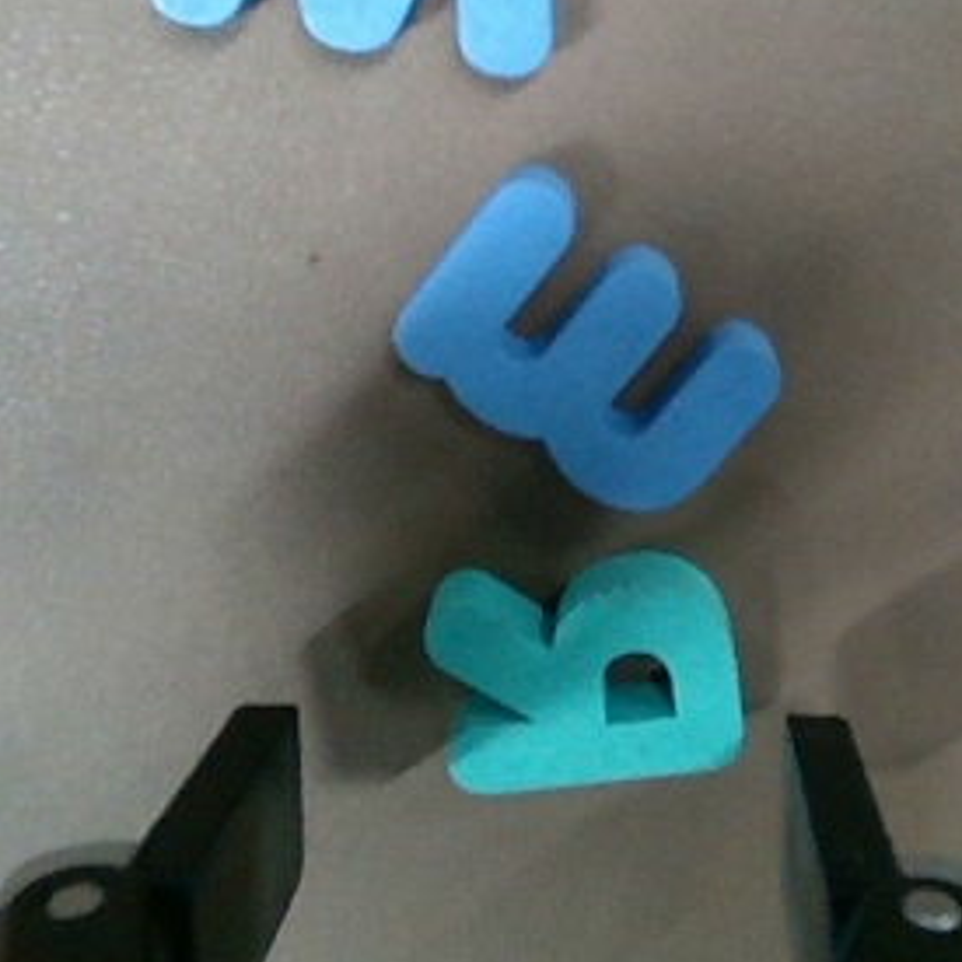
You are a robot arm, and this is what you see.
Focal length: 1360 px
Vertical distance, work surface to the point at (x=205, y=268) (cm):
0.0
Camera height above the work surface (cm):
13.7
